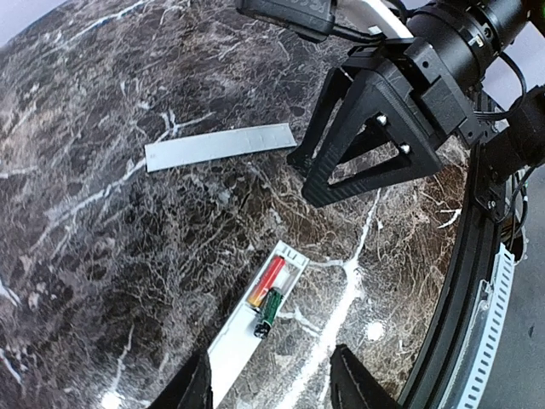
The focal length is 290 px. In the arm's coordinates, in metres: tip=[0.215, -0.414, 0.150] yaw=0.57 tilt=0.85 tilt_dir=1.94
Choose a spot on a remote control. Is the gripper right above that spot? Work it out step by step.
Remote control: at (237, 351)
Where the gripper would land: (236, 342)
Offset right in the image ≈ 0.001 m
Offset up in the image ≈ -0.006 m
Image right, in the arm's axes = (cos(yaw), sin(yaw)) = (cos(0.57), sin(0.57)) = (0.842, 0.540)
Image up, in the arm's axes = (-sin(yaw), cos(yaw)) = (-0.540, 0.842)
Move = offset right × image right + offset up × image up = 0.001 × (0.842, 0.540) + (-0.006) × (-0.540, 0.842) = (0.004, -0.005) m
New position = tip + move = (0.215, -0.414) + (0.004, -0.005) = (0.219, -0.419) m
Distance to move = √(0.004² + (-0.005)²) = 0.006 m
Lined up (within 0.02 m)? 0.006 < 0.02, so yes
